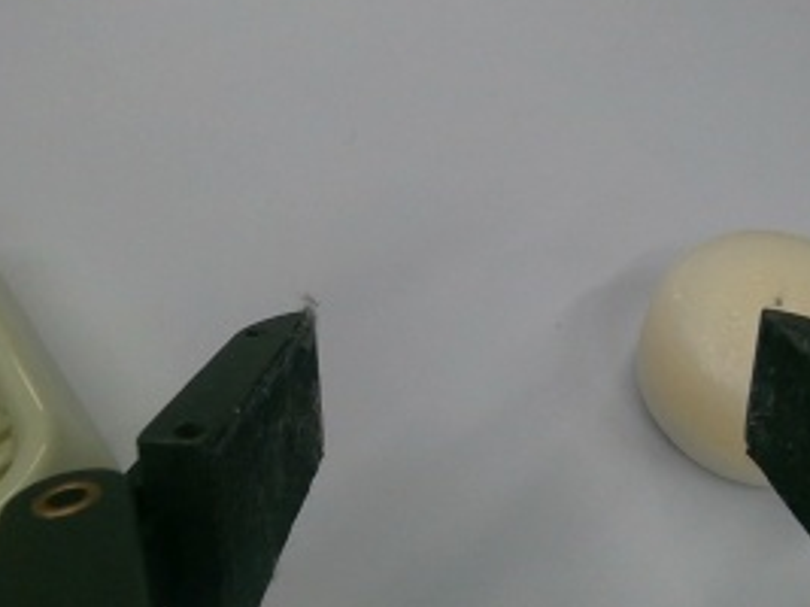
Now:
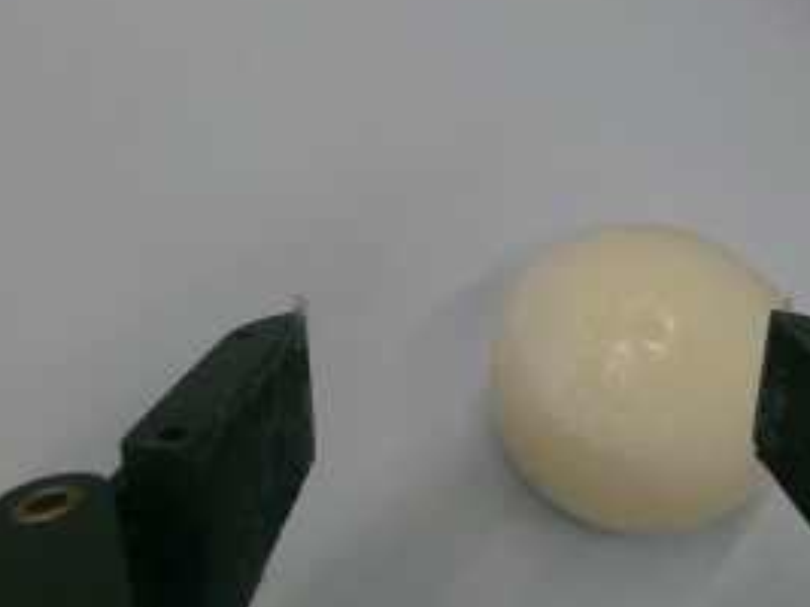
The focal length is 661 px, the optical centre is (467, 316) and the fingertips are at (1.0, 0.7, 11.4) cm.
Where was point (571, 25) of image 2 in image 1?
[683, 75]
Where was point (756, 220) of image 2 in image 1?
out of view
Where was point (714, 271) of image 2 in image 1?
out of view
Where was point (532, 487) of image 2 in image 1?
[677, 447]
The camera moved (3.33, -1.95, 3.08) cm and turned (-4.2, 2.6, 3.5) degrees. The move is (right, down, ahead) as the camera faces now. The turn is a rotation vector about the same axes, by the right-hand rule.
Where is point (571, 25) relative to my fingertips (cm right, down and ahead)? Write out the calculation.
In image 1: (683, 75)
Lens distortion: small
Without the rotation = (683, 75) rotated by (4.2, -2.6, -3.5) degrees = (640, 10)
Shift in x = 640 - 571 = 69 px
Pixels from centre = 640 - 467 = 173 px
Depth = (focal length * move right - pixels from centre * move ahead) / shift = (661 * 3.33 - 173 * 3.08) / 69 = (2201.13 - 532.84) / 69 = 1668.29 / 69 = 24.2 cm
Right of the camera = (x - centre x) * depth / focal length = (571 - 467) * 24.2 / 661 = 3.8 cm
Down from the camera = (y - centre y) * depth / focal length = (25 - 316) * 24.2 / 661 = -10.7 cm
Offset = (right, down, depth) - fingertips = (3.8, -10.7, 24.2) - (1.0, 0.7, 11.4) = (2.8, -11.4, 12.8) cm
Between the fingers? no
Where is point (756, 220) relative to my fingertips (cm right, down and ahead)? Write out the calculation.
In image 1: out of view, so can't triangulate
Depth ≈ 19.7 cm
Right of the camera = (x - centre x) * depth / focal length = (756 - 467) * 19.7 / 661 = 8.6 cm
Down from the camera = (y - centre y) * depth / focal length = (220 - 316) * 19.7 / 661 = -2.9 cm
Offset = (right, down, depth) - fingertips = (8.6, -2.9, 19.7) - (1.0, 0.7, 11.4) = (7.6, -3.6, 8.3) cm
Between the fingers? no
